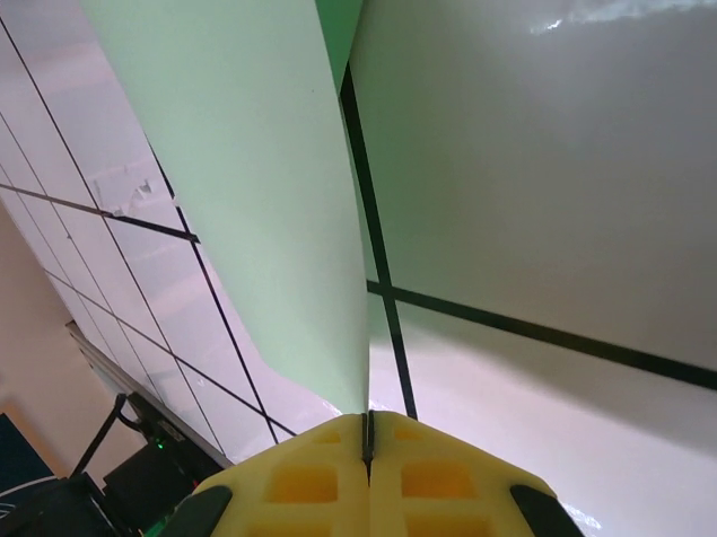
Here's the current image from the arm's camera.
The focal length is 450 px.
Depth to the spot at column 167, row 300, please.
9.4in
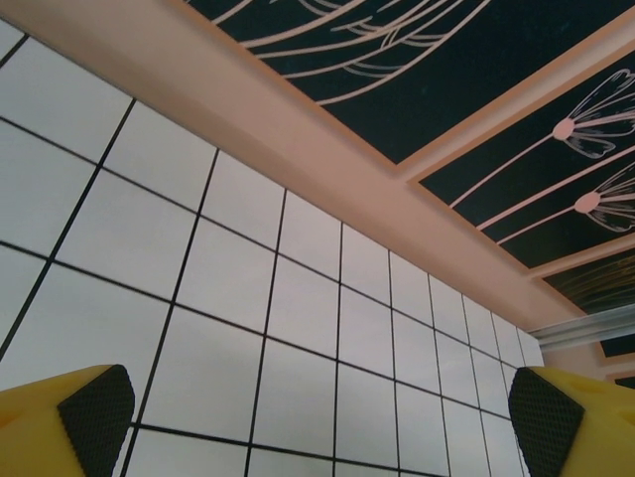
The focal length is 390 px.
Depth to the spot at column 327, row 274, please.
19.6in
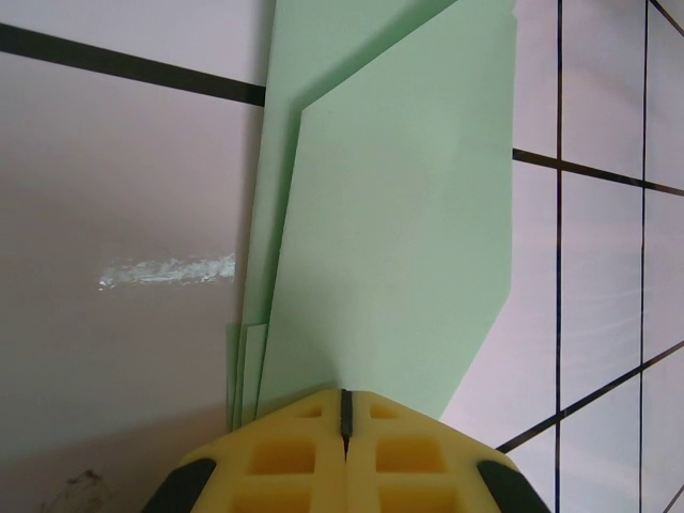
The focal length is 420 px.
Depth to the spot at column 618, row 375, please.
8.2in
